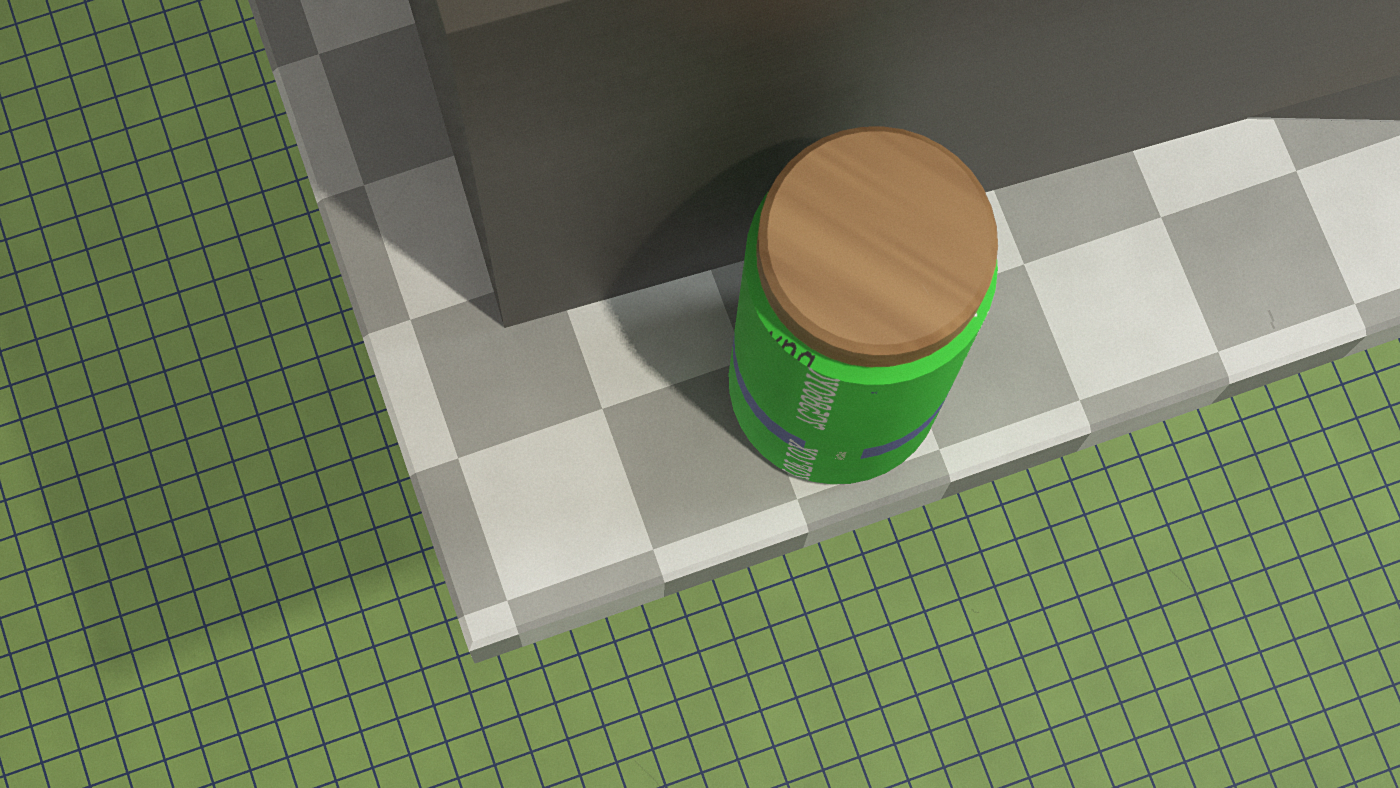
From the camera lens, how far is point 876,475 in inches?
27.41

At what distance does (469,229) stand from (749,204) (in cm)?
9.6

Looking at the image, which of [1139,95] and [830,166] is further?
[1139,95]

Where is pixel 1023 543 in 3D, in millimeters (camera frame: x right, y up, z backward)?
(220, -102, -1660)

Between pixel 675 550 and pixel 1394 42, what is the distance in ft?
0.83

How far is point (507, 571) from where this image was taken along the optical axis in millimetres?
695

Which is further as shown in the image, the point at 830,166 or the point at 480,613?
the point at 480,613

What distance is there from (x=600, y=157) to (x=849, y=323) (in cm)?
7.7

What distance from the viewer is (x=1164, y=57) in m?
0.66

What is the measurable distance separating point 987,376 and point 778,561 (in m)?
0.95

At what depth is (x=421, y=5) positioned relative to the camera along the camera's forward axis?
24.35 inches

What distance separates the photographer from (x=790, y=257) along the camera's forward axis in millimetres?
574

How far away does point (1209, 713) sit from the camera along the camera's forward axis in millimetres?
1634

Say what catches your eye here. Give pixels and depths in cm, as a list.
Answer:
- jar (859, 302): 57.2 cm

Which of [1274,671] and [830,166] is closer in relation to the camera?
[830,166]

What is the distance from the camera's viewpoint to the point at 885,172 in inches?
22.84

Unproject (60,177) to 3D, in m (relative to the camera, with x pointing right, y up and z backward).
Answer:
(-0.447, 0.151, -1.708)

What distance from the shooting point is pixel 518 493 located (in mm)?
701
